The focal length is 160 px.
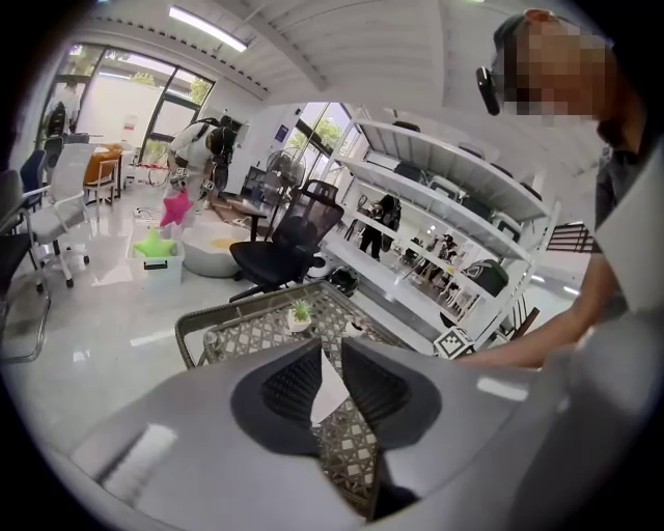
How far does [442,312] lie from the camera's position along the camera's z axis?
1372mm

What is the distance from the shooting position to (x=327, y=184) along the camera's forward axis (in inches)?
49.88

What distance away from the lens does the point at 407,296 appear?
1331mm

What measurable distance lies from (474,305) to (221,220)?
3718mm

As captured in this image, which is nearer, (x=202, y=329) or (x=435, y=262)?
(x=202, y=329)

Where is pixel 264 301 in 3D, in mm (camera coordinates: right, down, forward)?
(-225, 120, 468)

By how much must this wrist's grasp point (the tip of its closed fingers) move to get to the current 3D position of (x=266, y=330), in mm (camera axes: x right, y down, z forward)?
(-195, 129, 280)

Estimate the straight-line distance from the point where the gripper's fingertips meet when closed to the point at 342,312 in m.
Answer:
0.549

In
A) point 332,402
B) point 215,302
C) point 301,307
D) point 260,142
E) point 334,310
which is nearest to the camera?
point 332,402

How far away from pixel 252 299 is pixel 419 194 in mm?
1377

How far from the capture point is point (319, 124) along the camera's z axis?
4455 millimetres

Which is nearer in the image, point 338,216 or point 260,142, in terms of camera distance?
point 338,216

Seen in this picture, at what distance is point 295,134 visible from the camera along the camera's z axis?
13.137ft

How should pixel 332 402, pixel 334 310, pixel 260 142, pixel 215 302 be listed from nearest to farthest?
pixel 332 402 < pixel 334 310 < pixel 215 302 < pixel 260 142

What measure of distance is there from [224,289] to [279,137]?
448.4 centimetres

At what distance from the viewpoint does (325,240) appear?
5.060ft

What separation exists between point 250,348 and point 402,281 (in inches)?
64.17

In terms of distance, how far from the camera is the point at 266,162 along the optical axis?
3.675m

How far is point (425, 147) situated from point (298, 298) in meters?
1.597

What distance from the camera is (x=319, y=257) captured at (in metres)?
1.753

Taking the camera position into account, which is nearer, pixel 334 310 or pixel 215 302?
pixel 334 310

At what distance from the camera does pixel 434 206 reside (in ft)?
4.183

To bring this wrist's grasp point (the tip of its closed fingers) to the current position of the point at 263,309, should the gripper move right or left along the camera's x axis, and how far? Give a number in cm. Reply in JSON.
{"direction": "left", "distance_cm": 22.5}

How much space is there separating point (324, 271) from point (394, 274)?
2.640 ft

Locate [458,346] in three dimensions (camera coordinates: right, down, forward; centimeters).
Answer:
(29.0, 19.6, 28.6)

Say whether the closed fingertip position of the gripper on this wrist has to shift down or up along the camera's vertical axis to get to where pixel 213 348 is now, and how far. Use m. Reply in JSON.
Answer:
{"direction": "down", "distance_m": 0.132}

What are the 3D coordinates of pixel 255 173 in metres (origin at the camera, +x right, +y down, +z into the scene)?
(-2.030, -2.332, 3.465)
